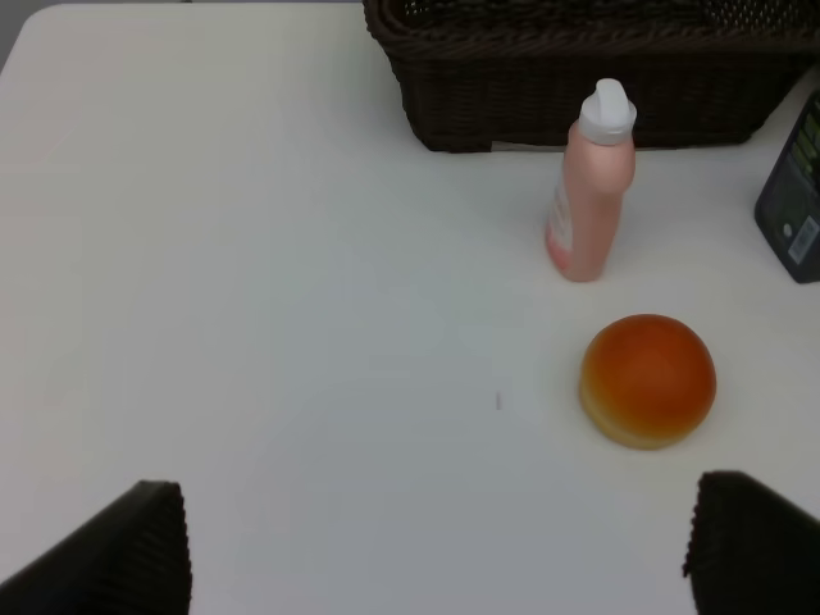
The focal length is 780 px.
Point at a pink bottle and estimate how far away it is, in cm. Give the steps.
Pixel: (598, 156)
Edges: (563, 173), (627, 188)
Size in pixels = sqrt((627 - 563)^2 + (188 - 173)^2) = 66 px
Physical size: about 3.5 cm
Distance from the camera = focal length * physical size / size in pixels = 780 * 3.5 / 66 = 41.4 cm
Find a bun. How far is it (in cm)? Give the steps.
Pixel: (647, 370)
Edges: (599, 333), (695, 429)
Size in pixels = sqrt((695 - 599)^2 + (429 - 333)^2) = 136 px
Physical size: about 6.7 cm
Distance from the camera = focal length * physical size / size in pixels = 780 * 6.7 / 136 = 38.4 cm
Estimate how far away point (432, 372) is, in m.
0.44
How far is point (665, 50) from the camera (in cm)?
43.9
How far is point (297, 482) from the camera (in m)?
0.40
